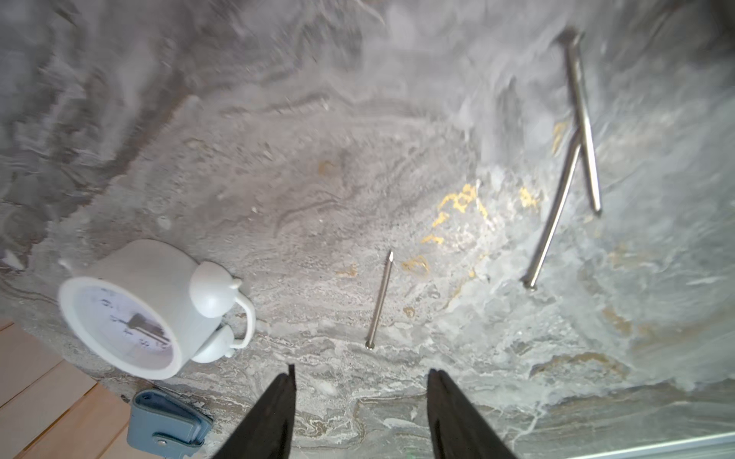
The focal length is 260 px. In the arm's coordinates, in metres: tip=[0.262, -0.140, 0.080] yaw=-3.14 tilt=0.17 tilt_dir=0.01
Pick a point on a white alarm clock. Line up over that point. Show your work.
White alarm clock: pixel (146, 305)
Going straight down, the gripper lands at: (381, 267)
Error right in the picture ≈ -0.131 m
Error up in the picture ≈ -0.013 m
Picture right, in the arm's axes = (cos(yaw), sin(yaw)) = (cos(-3.14), sin(-3.14)) = (-1.000, -0.002)
Picture up, in the arm's axes = (-sin(yaw), cos(yaw)) = (0.002, -1.000)
Move = error right × picture right + error up × picture up = -0.131 × (-1.000, -0.002) + (-0.013) × (0.002, -1.000) = (0.131, 0.013) m
New position = tip + move = (0.262, -0.140) + (0.131, 0.013) = (0.393, -0.127) m
Distance to move = √(0.131² + 0.013²) = 0.132 m
Lined up already (within 0.02 m)? 0.132 ≥ 0.02, so no
